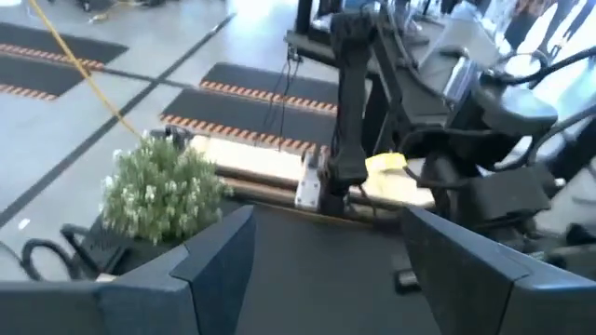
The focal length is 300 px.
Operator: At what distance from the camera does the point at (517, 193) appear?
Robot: 9.4 inches or so.
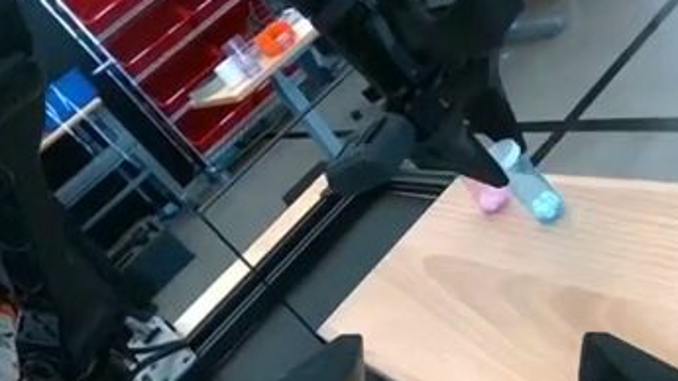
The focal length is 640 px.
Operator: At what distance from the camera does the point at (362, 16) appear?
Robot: 14.1 inches or so.
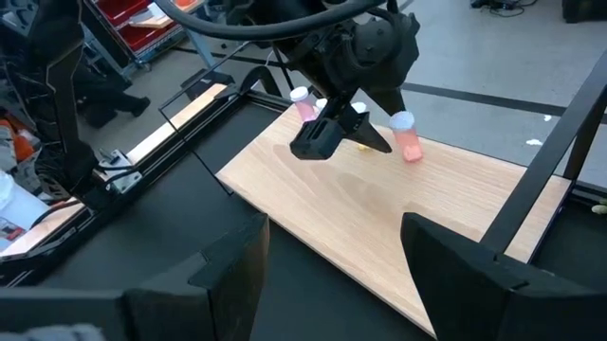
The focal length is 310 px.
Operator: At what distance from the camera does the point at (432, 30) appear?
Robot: 89.4 inches or so.
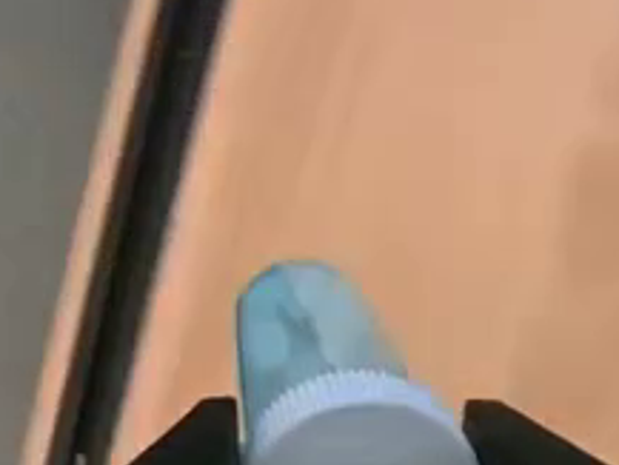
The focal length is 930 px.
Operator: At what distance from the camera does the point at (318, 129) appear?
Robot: 9.0 inches or so.
